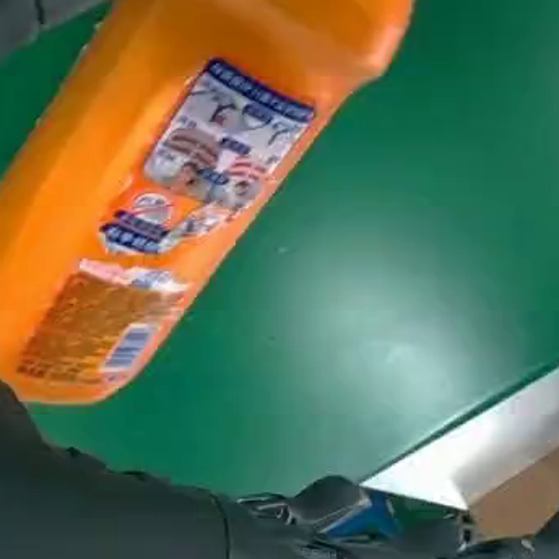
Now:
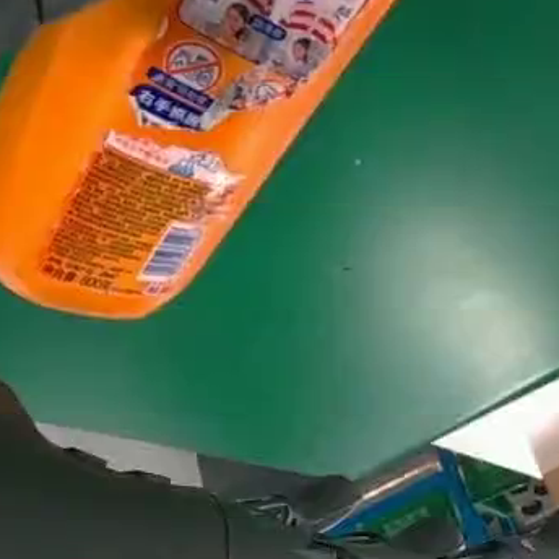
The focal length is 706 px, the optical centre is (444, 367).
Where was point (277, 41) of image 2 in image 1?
[220, 185]
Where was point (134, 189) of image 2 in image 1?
[100, 301]
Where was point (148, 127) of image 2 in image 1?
[114, 254]
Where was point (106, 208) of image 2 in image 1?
[75, 318]
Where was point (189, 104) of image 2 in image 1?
[148, 235]
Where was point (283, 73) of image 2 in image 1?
[225, 207]
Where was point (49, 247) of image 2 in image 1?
[25, 351]
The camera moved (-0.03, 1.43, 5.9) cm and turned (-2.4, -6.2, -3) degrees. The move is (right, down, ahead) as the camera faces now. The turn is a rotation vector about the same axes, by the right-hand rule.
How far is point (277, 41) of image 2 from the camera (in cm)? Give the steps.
Same point in image 1: (220, 185)
Lens distortion: small
Corrected for the turn = (220, 185) rotated by (2.4, 6.2, 3) degrees = (310, 149)
Parallax in y = 149 - 41 = 108 px
Pixels from centre = 149 - 367 = -218 px
Depth = (focal length * move down - pixels from centre * move ahead) / parallax = (706 * 1.43 - (-218) * 5.9) / 108 = (1009.58 - (-1286.2)) / 108 = 2295.78 / 108 = 21.3 cm
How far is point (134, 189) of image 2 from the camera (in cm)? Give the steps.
Same point in image 1: (100, 301)
Lens distortion: small
Corrected for the turn = (100, 301) rotated by (2.4, 6.2, 3) degrees = (193, 259)
Parallax in y = 259 - 189 = 70 px
Pixels from centre = 259 - 367 = -108 px
Depth = (focal length * move down - pixels from centre * move ahead) / parallax = (706 * 1.43 - (-108) * 5.9) / 70 = (1009.58 - (-637.2)) / 70 = 1646.78 / 70 = 23.5 cm
